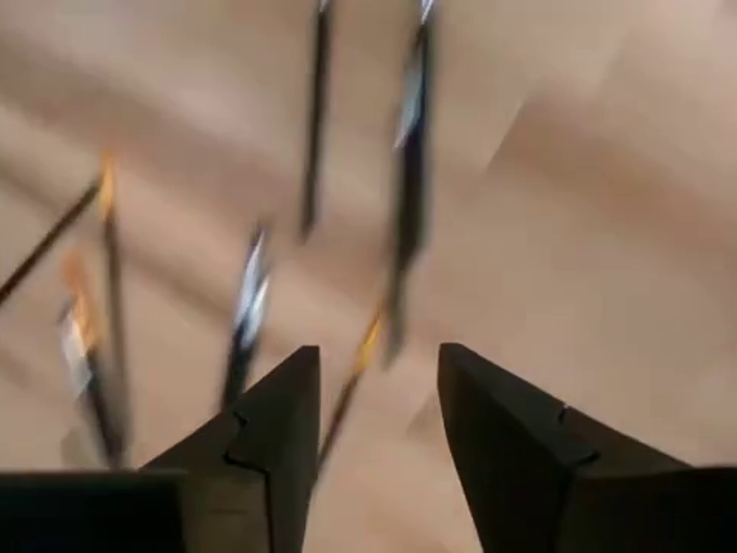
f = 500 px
Tell me the distance between the spot at <82, 166> and the spot at <435, 60>. [millimeters] Roughly is fine. Number only. -> 187
Give me the range from the camera to the spot at <668, 97>. [millimeters] Roughly is fine. Number only. -> 199
Depth reading at the spot at <399, 440>, in millimeters? Roughly is fine. Number only. -> 243
How far from the camera would you say the spot at <435, 60> is, in millimeters? Roughly is fine. Number only. -> 212
Roughly how far is the spot at <269, 297> from the spot at <430, 200> in the actual scene, in millimeters? Roughly is fine. Number only. -> 91
distance camera the spot at <430, 200>
[millimeters] Roughly is fine. Number only. -> 222
What depth would a depth sensor at the camera report for the spot at <733, 338>, in millimeters? Roughly is fine. Number only. -> 209
Give me the range from the camera to the spot at <269, 297>. [millimeters] Roughly is fine. Number only. -> 244
